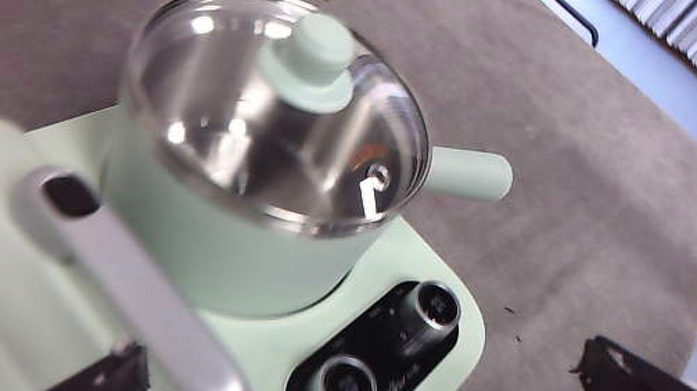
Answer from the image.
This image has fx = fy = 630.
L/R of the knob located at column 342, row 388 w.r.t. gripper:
Left.
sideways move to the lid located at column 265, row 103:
Left 5cm.
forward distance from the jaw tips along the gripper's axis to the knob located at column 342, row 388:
16cm.
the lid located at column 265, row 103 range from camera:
30cm.
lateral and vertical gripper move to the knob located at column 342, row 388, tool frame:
Left 1cm; down 12cm.
